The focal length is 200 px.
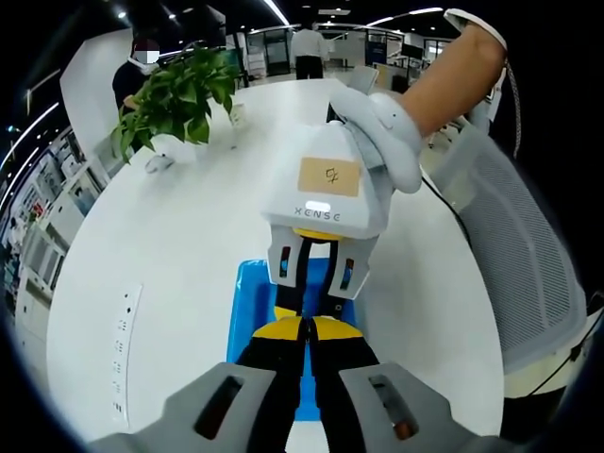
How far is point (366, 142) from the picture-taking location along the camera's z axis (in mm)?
82

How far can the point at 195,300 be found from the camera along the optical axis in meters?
0.240

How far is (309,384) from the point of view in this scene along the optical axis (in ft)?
0.550

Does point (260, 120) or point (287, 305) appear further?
point (260, 120)

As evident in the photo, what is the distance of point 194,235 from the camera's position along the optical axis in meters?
0.318

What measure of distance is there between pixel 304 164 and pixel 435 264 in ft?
0.880

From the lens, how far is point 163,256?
0.957ft

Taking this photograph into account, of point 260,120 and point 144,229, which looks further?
point 260,120

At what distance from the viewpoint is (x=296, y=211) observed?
0.273ft

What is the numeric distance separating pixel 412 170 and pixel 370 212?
27 mm

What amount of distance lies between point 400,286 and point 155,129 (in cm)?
57.0

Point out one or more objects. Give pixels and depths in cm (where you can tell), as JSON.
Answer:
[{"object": "container", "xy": [247, 302], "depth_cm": 21.0}, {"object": "office chair", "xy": [528, 265]}]

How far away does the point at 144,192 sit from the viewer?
437mm

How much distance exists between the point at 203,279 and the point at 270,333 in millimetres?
224

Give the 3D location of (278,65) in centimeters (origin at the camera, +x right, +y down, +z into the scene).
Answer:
(-83.9, -496.0, 458.6)

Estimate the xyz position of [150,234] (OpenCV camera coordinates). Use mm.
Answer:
(-330, 15, 328)

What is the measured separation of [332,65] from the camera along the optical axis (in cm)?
450.0

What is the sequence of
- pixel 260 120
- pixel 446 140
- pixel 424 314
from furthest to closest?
pixel 446 140
pixel 260 120
pixel 424 314
